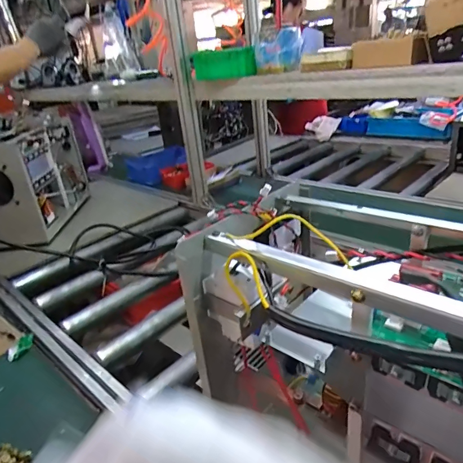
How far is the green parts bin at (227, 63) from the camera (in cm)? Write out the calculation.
Opposite edges: (193, 67), (255, 61)
Real size ≈ 17.2 cm
Size in the image = √((255 - 193)² + (67 - 61)²) = 62 px
Focal length ≈ 390 px
Depth = focal length · real size / size in the image = 390 · 17.2 / 62 = 108.2 cm
